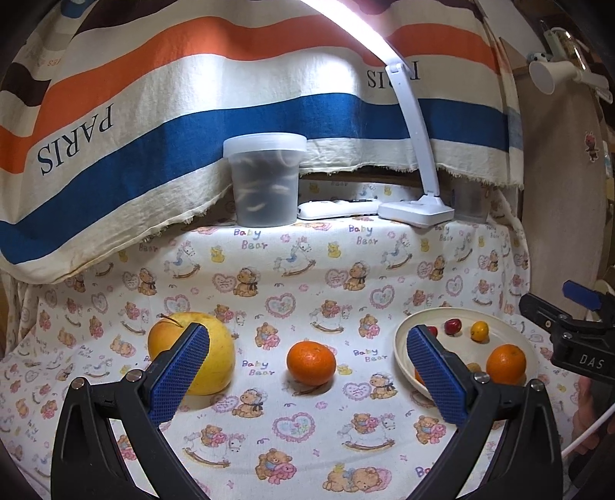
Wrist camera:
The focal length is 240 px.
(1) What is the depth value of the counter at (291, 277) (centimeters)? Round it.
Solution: The camera is 27 centimeters from the counter at (291, 277).
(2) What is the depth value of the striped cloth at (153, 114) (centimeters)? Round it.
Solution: The camera is 18 centimeters from the striped cloth at (153, 114).
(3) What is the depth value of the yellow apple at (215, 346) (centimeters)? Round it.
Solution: The camera is 19 centimeters from the yellow apple at (215, 346).
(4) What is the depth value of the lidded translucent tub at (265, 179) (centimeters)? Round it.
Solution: The camera is 25 centimeters from the lidded translucent tub at (265, 179).
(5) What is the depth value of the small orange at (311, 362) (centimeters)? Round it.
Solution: The camera is 21 centimeters from the small orange at (311, 362).
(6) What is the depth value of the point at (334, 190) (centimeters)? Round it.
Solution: The camera is 38 centimeters from the point at (334, 190).
